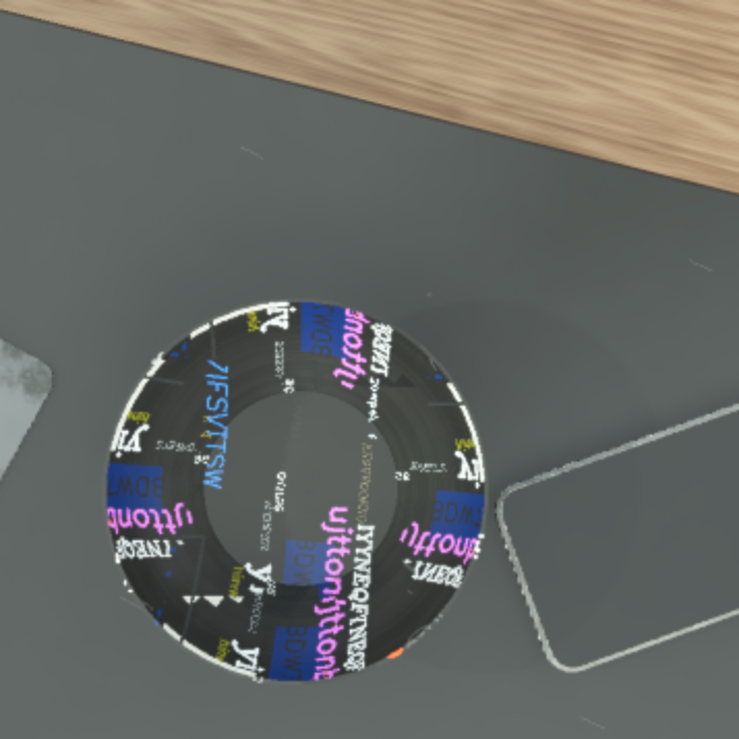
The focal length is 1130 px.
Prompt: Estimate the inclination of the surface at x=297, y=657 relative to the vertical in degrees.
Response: 32

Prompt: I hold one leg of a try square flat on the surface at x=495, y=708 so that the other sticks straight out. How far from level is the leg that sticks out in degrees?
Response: 90

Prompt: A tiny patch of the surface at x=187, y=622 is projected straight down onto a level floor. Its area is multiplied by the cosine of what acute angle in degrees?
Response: 60

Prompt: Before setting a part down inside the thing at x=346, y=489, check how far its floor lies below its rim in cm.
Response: 4.1

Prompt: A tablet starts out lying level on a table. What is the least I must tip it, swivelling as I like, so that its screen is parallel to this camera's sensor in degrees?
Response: 5

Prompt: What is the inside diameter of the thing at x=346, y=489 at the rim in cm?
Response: 13.6

